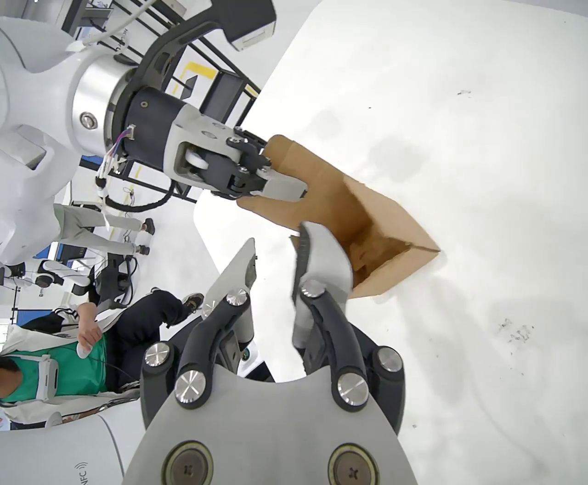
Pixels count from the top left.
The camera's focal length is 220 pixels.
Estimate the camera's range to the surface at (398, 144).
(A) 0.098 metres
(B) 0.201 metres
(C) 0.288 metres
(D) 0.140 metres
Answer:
C
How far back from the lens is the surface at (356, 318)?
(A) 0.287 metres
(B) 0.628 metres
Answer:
A
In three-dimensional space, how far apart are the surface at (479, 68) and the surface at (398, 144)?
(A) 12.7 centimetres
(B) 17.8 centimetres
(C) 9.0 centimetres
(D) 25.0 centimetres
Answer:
A
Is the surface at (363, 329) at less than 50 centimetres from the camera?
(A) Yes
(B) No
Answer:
A
